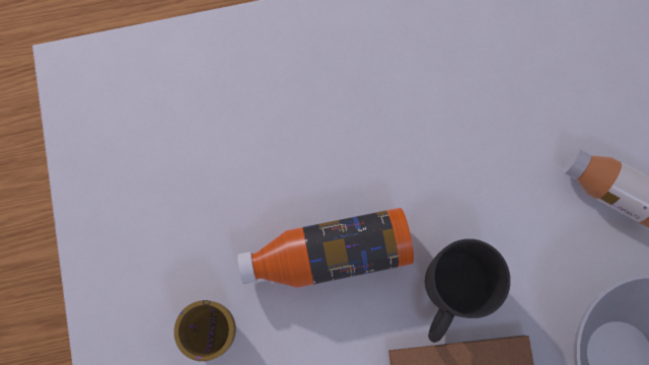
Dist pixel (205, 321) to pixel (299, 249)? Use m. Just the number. 0.126
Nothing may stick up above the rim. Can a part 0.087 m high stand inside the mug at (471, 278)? Nope
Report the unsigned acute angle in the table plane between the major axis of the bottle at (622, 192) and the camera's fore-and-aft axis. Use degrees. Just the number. 60
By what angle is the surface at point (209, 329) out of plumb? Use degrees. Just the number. 90
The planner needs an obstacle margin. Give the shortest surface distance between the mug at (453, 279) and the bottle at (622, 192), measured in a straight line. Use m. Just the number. 0.125
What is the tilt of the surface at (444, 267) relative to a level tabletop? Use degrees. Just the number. 0
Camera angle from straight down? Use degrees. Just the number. 13
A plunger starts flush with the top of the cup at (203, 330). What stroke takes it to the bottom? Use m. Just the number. 0.049
